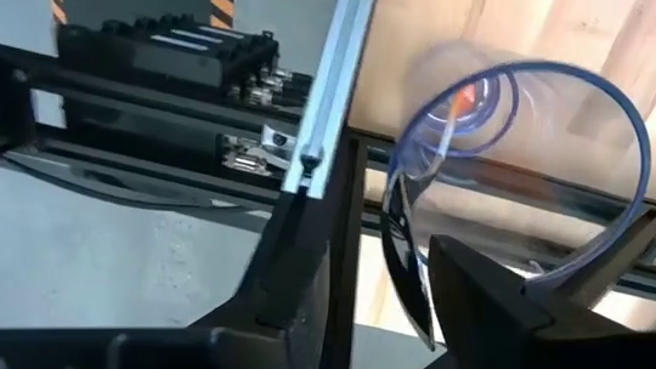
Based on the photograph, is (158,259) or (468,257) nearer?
(468,257)

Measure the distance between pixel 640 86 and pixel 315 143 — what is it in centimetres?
22.0

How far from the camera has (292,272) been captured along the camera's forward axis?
81mm

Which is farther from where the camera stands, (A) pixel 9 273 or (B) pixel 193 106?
(A) pixel 9 273

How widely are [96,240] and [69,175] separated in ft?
4.779

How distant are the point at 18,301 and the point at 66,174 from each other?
196.7 centimetres

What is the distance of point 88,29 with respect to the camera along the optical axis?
0.951ft

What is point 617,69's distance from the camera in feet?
0.784

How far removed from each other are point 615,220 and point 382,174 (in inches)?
6.34

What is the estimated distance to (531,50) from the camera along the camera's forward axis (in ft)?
0.789

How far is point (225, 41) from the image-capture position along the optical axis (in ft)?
0.923

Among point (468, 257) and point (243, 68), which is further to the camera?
point (243, 68)

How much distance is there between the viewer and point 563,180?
279 millimetres

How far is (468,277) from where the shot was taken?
8.0 centimetres

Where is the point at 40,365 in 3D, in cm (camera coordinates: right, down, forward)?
(-2.6, 1.7, 3.7)

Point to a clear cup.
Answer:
(532, 176)

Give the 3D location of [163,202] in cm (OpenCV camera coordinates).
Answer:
(-13.7, 1.5, 33.4)

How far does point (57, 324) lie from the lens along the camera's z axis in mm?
1840

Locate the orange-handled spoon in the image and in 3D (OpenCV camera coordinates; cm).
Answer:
(459, 97), at (8.9, -5.8, 25.9)
